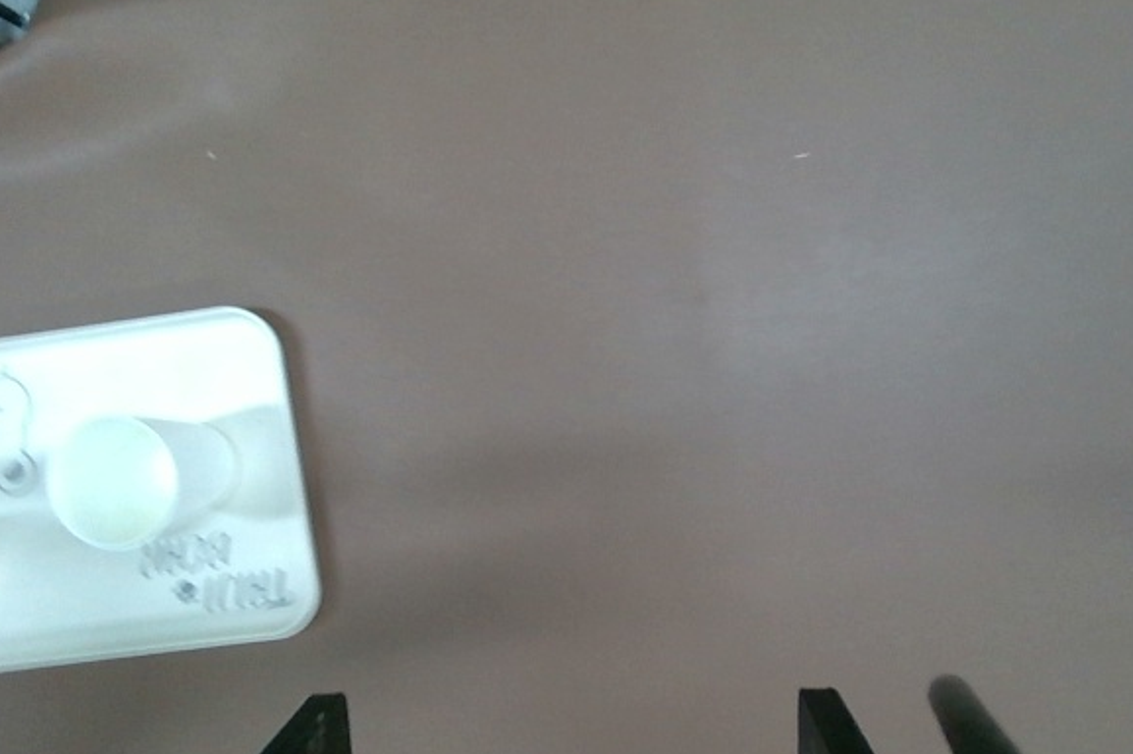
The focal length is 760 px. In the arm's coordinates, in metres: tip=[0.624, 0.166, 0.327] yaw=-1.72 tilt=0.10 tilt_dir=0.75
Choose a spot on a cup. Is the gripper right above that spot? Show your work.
Cup: pixel (128, 480)
Spot straight below the gripper: (643, 491)
Error right in the picture ~ -0.303 m
Error up in the picture ~ 0.015 m
Picture right, in the arm's axes = (cos(yaw), sin(yaw)) = (cos(-1.72), sin(-1.72)) = (-0.149, -0.989)
Picture up, in the arm's axes = (-sin(yaw), cos(yaw)) = (0.989, -0.149)
Move = error right * picture right + error up * picture up = -0.303 * (-0.149, -0.989) + 0.015 * (0.989, -0.149) = (0.060, 0.297) m
Target = tip + move = (0.624, 0.166) + (0.060, 0.297) = (0.684, 0.463) m
Length of the move = sqrt(0.060**2 + 0.297**2) = 0.303 m
Lined up (within 0.02 m)? 0.303 >= 0.02, so no
